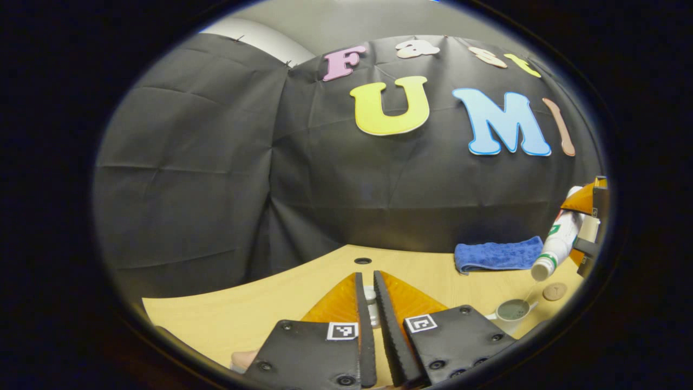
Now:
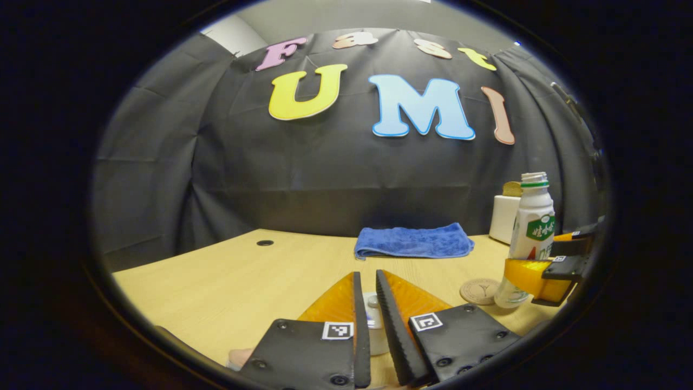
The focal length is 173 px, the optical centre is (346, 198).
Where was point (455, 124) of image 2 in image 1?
[536, 140]
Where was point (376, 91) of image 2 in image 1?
[463, 106]
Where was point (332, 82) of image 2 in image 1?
[418, 95]
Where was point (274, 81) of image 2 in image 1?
[352, 93]
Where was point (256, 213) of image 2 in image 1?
[344, 229]
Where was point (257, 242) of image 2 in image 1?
[355, 260]
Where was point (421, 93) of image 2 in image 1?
[502, 108]
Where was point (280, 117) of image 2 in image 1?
[373, 132]
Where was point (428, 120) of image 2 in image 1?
[514, 137]
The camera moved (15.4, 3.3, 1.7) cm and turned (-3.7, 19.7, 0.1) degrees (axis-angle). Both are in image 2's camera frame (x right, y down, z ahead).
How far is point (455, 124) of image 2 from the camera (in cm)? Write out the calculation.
Same point in image 1: (536, 140)
Lens distortion: too large to triangulate
Estimated depth: about 46.8 cm
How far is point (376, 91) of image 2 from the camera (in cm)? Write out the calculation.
Same point in image 1: (463, 106)
Lens distortion: too large to triangulate
Estimated depth: about 54.3 cm
